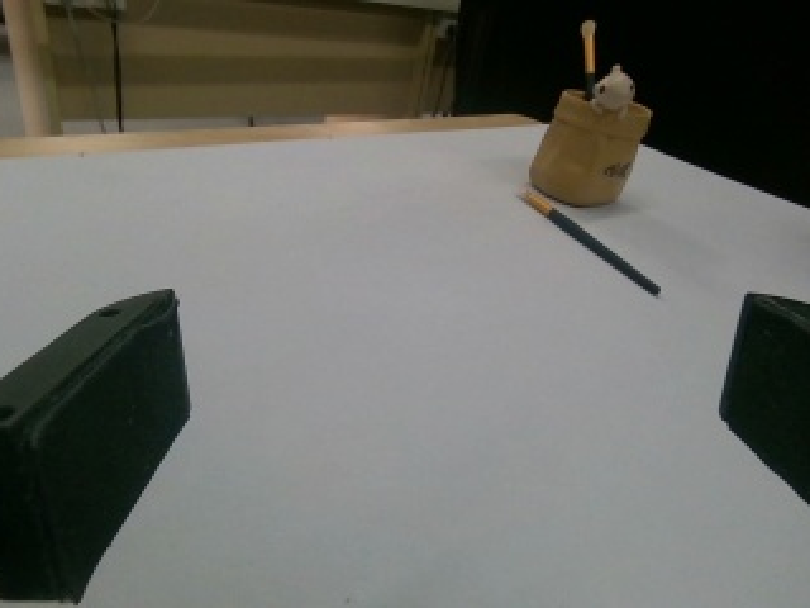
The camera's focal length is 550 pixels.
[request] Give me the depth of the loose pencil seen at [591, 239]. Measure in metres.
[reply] It's 0.376 m away.
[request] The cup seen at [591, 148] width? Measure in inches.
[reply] Close to 2.9 in.
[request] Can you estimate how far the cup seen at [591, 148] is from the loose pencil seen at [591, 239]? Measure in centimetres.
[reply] About 8.8 cm.
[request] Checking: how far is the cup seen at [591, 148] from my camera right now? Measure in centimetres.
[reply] It's 41.9 cm away.
